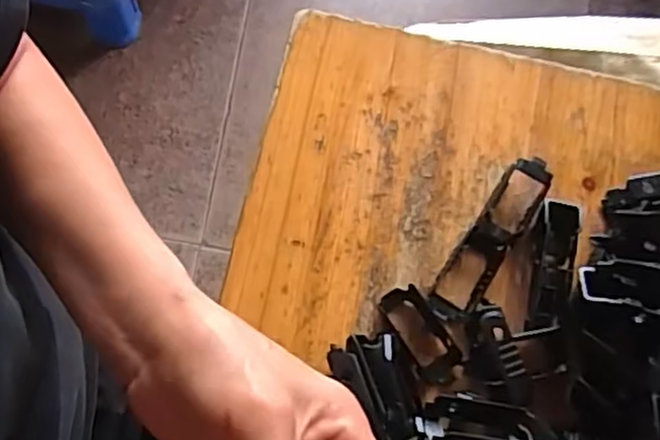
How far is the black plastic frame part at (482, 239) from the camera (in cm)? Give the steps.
Edge pixels: (543, 161), (441, 315)
Real size ≈ 9.4 cm
Size in the image = √((543 − 441)² + (315 − 161)²) = 185 px
Focal length ≈ 670 px
Depth = focal length × real size / size in the image = 670 × 9.4 / 185 = 34.0 cm
